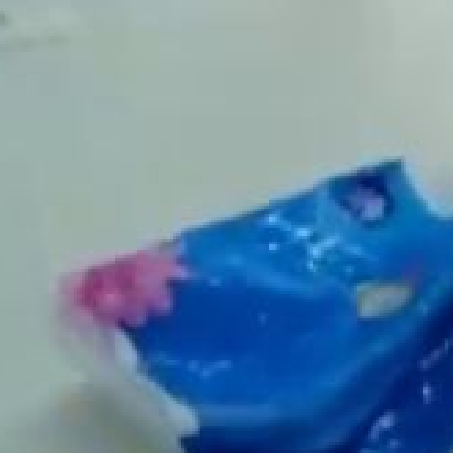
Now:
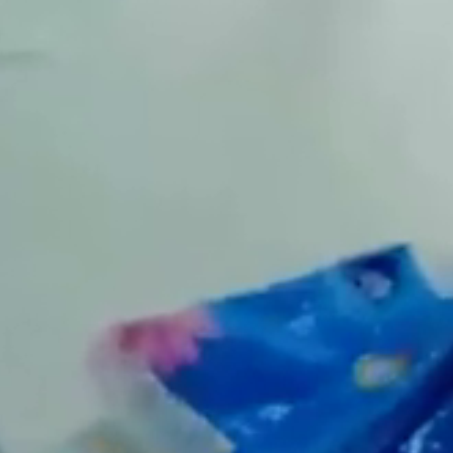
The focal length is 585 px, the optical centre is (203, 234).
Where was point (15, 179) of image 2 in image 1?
[38, 184]
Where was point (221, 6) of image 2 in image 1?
out of view
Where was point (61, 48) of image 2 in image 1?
[83, 29]
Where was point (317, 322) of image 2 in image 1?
moved
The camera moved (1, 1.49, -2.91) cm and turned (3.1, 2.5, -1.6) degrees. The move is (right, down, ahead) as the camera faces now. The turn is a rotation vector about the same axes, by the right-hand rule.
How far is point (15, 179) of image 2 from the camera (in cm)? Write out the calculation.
Match in image 1: (38, 184)
Lens distortion: too large to triangulate
Estimated depth ≈ 25.7 cm
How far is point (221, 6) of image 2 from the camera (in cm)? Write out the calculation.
Match in image 1: out of view, so can't triangulate
Estimated depth ≈ 47.1 cm
